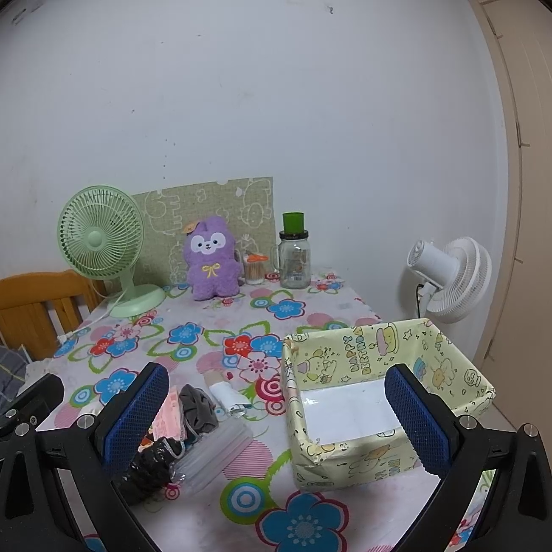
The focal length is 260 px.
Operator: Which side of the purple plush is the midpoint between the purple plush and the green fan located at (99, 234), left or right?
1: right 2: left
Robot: 2
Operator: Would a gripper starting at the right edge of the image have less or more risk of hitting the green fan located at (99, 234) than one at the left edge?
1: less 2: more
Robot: 1
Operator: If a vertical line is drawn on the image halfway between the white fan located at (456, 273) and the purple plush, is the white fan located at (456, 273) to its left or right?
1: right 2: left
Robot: 1
